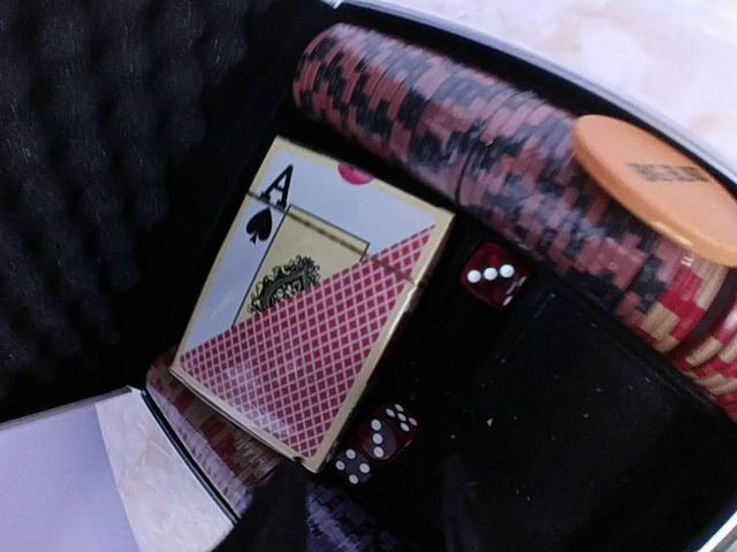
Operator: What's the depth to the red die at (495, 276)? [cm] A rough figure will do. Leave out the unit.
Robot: 11
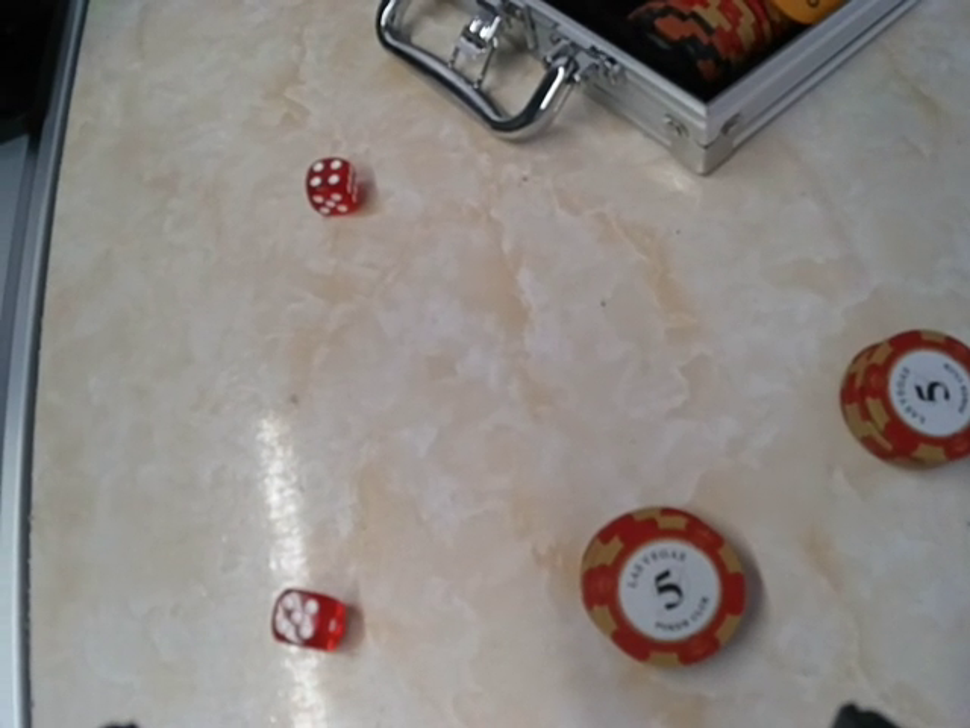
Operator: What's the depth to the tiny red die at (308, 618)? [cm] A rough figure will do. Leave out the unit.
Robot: 21
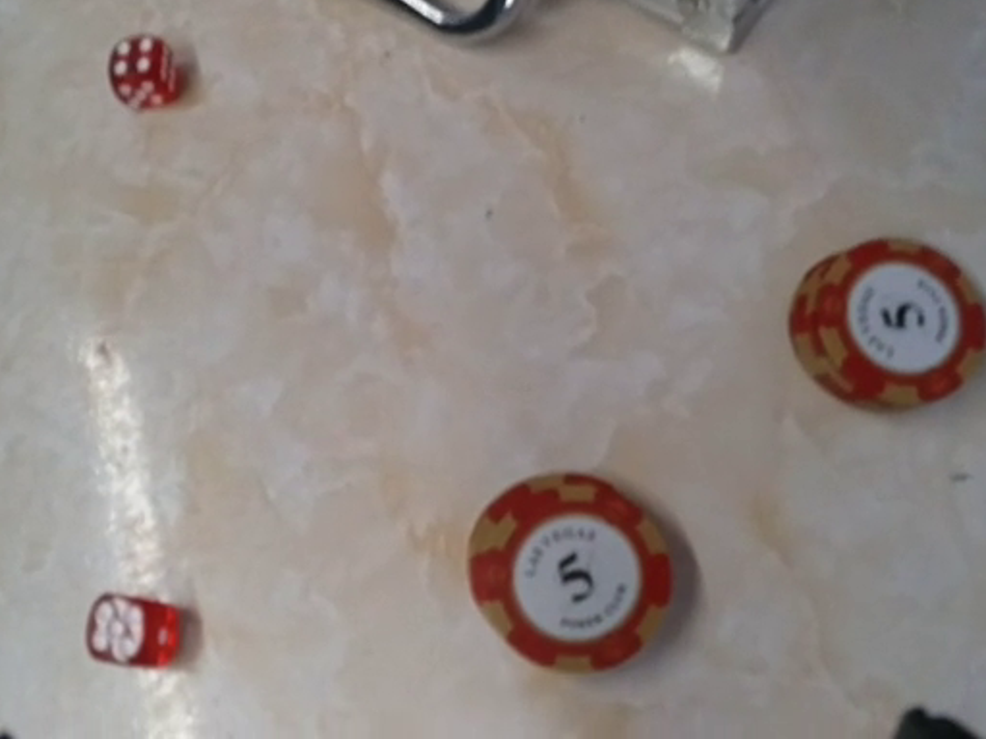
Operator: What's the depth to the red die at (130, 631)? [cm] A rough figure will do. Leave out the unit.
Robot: 20
